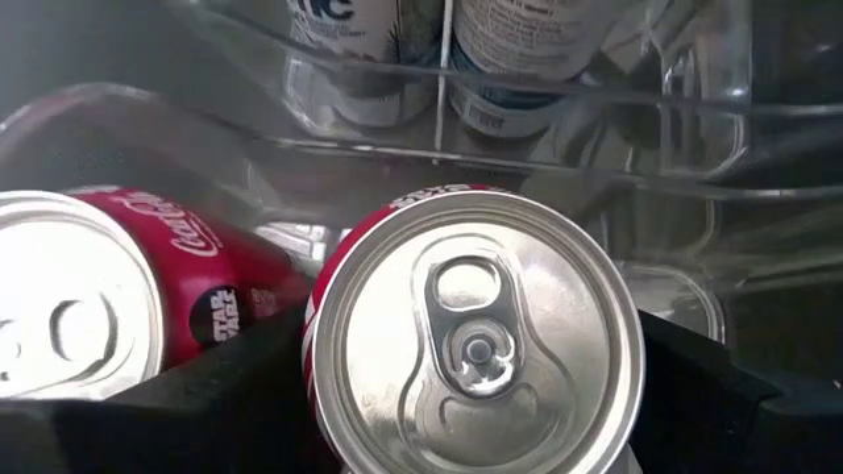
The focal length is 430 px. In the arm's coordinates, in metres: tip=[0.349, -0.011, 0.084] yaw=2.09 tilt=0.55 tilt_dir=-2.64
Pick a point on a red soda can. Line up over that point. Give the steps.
Red soda can: pixel (474, 348)
Spot straight below the gripper: (464, 315)
Gap right in the picture ≈ -0.001 m
Gap up in the picture ≈ -0.006 m
Picture right, in the arm's axes = (cos(yaw), sin(yaw)) = (cos(2.09), sin(2.09)) = (-0.496, 0.868)
Picture up, in the arm's axes = (-sin(yaw), cos(yaw)) = (-0.868, -0.496)
Move = gap right × picture right + gap up × picture up = -0.001 × (-0.496, 0.868) + (-0.006) × (-0.868, -0.496) = (0.006, 0.002) m
Target = tip + move = (0.349, -0.011) + (0.006, 0.002) = (0.355, -0.009) m
Distance to move = √(0.006² + 0.002²) = 0.006 m
Lined up already (within 0.02 m)? 0.006 < 0.02, so yes
